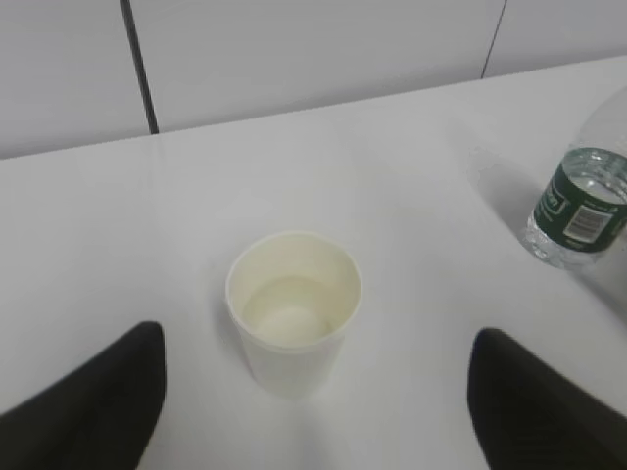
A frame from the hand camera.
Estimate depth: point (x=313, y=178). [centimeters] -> 42.0 centimeters from the camera.
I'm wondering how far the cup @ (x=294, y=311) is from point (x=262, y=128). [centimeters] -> Around 20.8 centimeters.
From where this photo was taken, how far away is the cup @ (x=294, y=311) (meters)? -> Depth: 0.325 meters.
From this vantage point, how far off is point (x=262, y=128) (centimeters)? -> Roughly 46.5 centimeters from the viewpoint.
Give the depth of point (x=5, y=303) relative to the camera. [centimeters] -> 32.2 centimeters or so.
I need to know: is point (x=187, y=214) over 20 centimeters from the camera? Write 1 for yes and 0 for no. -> 1
